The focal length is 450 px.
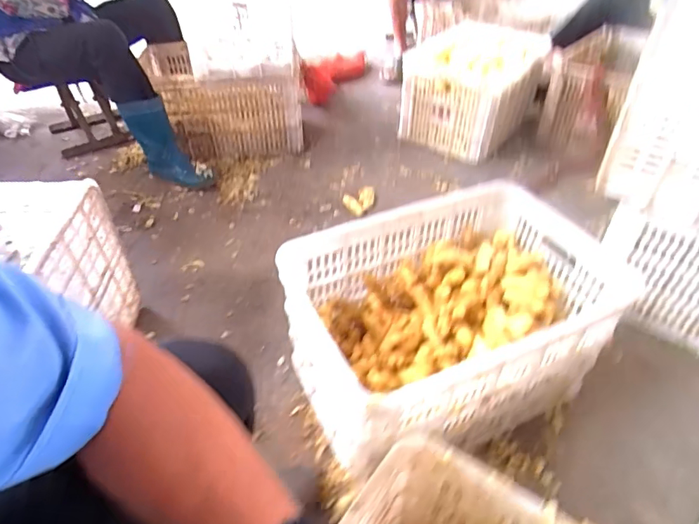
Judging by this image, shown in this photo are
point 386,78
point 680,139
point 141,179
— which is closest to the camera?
point 680,139

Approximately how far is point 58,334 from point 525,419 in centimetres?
80.6

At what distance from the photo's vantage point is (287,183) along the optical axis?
1583 millimetres

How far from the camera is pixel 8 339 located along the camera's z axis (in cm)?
23.5

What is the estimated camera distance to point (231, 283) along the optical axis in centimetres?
115.8

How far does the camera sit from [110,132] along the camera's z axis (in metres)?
1.742

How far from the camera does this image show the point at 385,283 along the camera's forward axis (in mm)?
961

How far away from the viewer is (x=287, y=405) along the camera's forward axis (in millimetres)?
883

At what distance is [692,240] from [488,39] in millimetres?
1152

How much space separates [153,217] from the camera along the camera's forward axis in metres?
1.324

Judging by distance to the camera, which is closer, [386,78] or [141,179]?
[141,179]

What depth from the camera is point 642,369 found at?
902 mm

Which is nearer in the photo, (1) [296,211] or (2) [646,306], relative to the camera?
(2) [646,306]

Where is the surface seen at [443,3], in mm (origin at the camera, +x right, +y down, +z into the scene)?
(476, -1307, 2298)

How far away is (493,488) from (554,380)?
15.00 inches

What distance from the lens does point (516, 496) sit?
48.3cm

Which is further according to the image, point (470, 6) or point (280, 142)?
point (470, 6)

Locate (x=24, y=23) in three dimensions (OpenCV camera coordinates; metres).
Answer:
(-0.889, -0.653, 1.244)

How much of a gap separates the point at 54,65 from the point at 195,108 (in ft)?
1.381

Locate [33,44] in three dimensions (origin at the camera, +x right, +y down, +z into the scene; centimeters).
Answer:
(-90.7, -62.3, 130.4)

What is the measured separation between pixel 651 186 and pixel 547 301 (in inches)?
11.47

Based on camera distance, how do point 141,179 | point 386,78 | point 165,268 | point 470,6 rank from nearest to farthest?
1. point 165,268
2. point 141,179
3. point 386,78
4. point 470,6

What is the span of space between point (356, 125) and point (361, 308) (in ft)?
3.717
